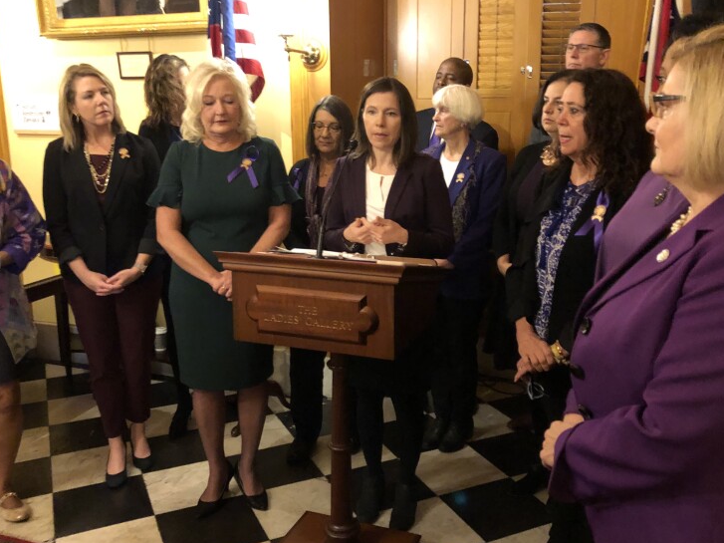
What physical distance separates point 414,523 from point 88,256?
64.7 inches

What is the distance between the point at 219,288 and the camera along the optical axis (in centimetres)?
231

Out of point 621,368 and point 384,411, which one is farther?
point 384,411

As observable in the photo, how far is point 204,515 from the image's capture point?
8.40 feet

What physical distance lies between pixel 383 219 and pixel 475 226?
35.5 inches

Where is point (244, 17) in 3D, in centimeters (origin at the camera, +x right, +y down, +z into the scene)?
(-62, -134, 353)

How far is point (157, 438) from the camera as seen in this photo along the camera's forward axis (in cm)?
325

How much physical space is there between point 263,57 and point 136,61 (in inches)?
33.0

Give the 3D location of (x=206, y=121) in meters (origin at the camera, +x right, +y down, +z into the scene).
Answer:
(-0.54, -0.53, 2.37)

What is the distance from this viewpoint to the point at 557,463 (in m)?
1.19

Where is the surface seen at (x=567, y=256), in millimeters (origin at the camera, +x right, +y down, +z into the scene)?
(624, -46, 2021)

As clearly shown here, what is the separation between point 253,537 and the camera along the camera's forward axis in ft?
7.98

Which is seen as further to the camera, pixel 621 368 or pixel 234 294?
pixel 234 294

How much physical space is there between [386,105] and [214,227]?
0.74m

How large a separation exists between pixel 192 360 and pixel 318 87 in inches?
74.7

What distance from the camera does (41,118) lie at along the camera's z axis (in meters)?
4.37

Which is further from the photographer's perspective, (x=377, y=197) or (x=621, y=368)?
(x=377, y=197)

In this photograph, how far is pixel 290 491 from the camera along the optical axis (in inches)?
108

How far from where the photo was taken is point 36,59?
4.33m

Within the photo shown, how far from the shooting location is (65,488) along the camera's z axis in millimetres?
2817

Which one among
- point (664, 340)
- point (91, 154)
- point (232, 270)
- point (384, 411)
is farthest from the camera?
point (384, 411)

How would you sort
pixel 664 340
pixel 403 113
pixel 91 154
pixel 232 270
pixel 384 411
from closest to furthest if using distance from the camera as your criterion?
pixel 664 340
pixel 232 270
pixel 403 113
pixel 91 154
pixel 384 411

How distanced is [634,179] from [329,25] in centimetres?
224
